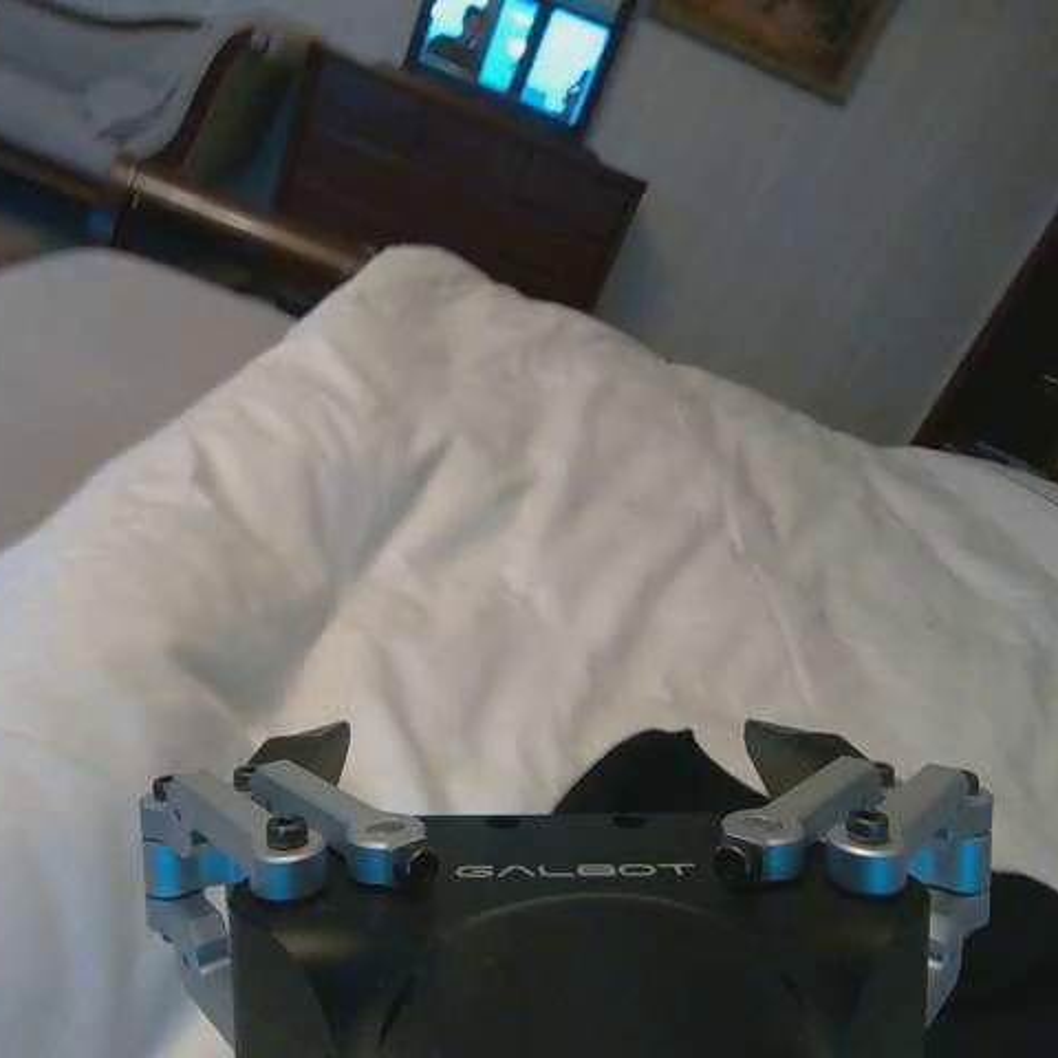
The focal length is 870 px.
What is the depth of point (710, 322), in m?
3.528
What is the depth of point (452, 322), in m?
1.225
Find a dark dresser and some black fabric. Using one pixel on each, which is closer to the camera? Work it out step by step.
Dark dresser: pixel (397, 159), depth: about 285.8 cm
Black fabric: pixel (1050, 986), depth: about 42.0 cm
Compare the depths: 42.0 < 285.8
Closer to the camera: black fabric
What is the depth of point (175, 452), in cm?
51.6
